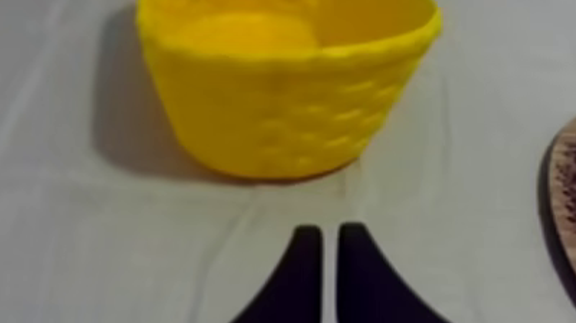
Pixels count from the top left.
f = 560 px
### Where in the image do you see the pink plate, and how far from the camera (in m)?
I can't tell, because I don't see any pink plate.

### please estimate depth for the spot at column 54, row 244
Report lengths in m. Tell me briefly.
0.324 meters or so.

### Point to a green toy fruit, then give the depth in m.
I can't see the green toy fruit here.

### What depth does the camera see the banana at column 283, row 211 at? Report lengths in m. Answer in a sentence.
I don't see a banana.

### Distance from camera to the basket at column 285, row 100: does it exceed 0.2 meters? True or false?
True

